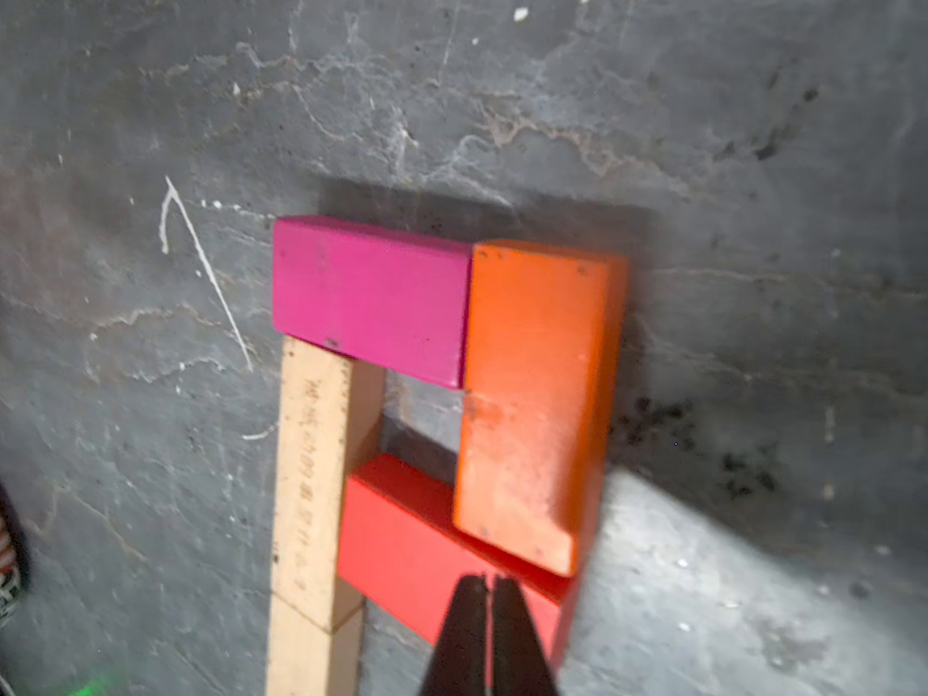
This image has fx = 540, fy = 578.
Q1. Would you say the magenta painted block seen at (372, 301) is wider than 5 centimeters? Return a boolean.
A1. false

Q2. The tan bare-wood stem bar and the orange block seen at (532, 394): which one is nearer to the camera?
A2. orange block

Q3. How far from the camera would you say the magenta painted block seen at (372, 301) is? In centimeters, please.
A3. 12.5

